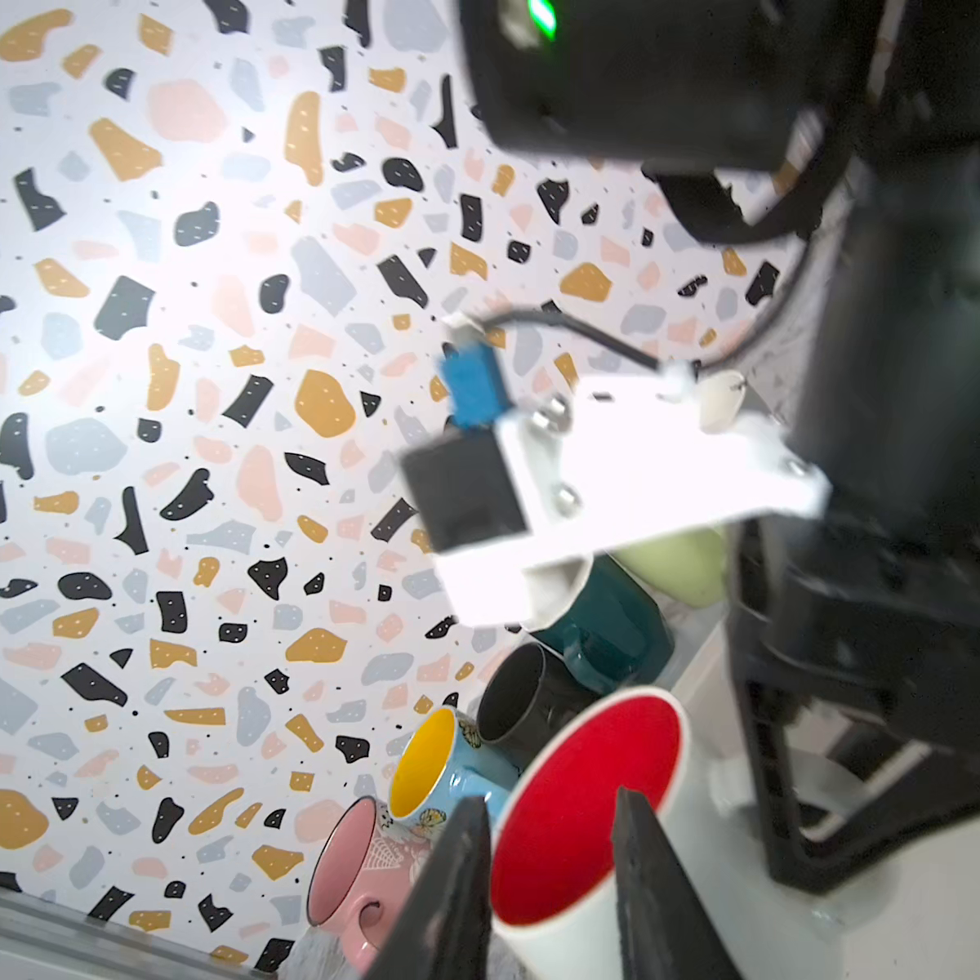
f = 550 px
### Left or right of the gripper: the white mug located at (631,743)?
right

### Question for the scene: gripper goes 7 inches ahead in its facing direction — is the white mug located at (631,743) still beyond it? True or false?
false

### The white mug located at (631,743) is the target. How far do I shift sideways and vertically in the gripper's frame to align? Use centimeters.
right 3.1 centimeters, down 7.8 centimeters

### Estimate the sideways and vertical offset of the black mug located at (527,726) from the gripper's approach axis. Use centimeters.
left 1.5 centimeters, down 21.0 centimeters

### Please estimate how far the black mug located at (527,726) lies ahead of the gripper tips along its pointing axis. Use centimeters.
22.3 centimeters

